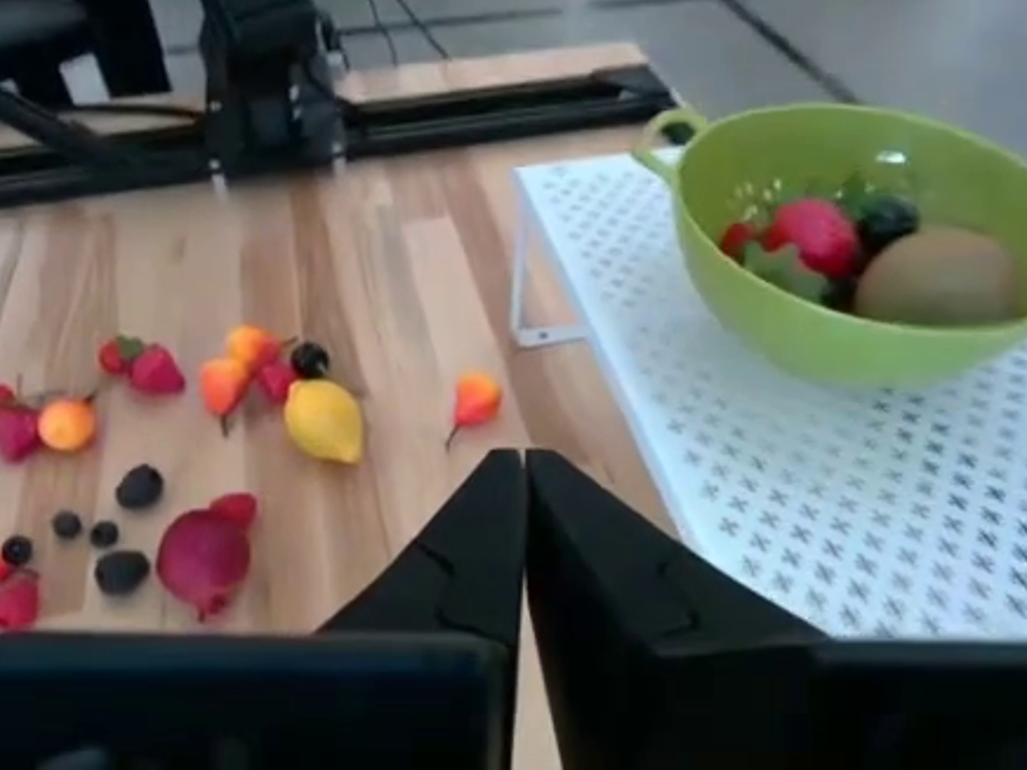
Does the red fruit at (809, 227) fit in 2.2 centimeters of space side to side? Yes or no? No.
The brown-green fruit at (938, 279) is how far from the camera? 27.2 centimeters, roughly.
